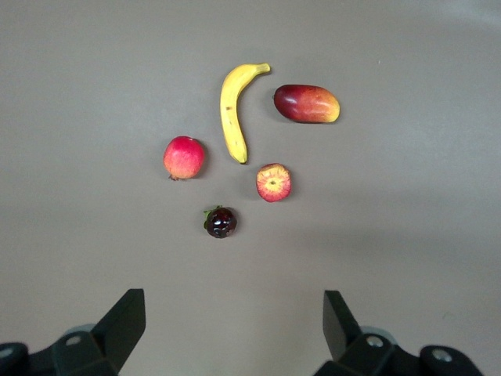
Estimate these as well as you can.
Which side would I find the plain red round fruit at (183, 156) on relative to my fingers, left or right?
Left

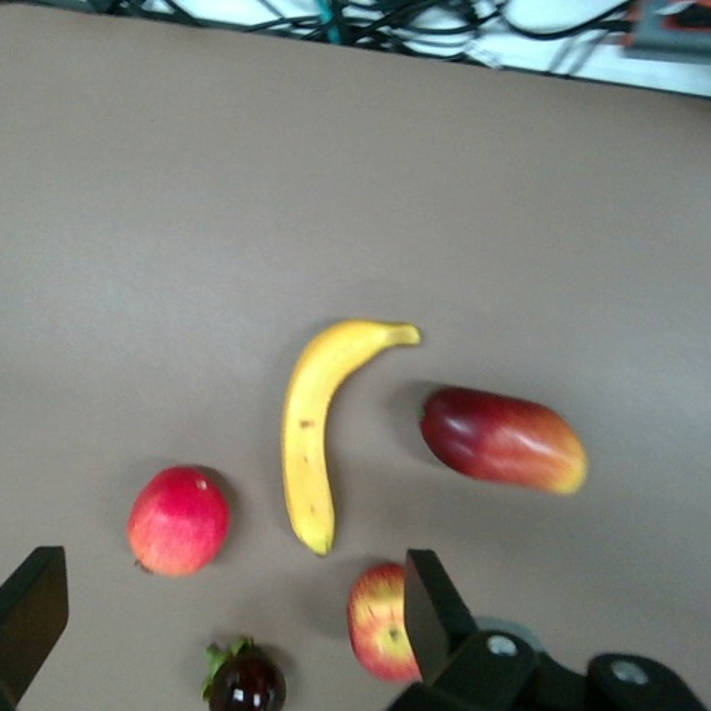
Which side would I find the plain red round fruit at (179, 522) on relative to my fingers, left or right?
Left

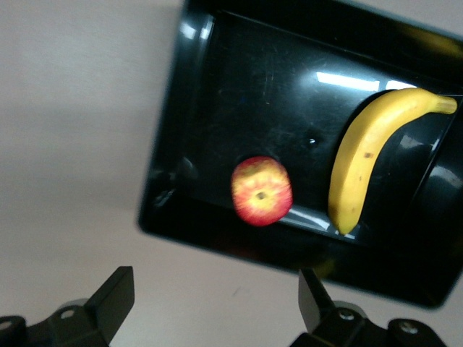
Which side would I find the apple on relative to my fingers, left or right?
Right

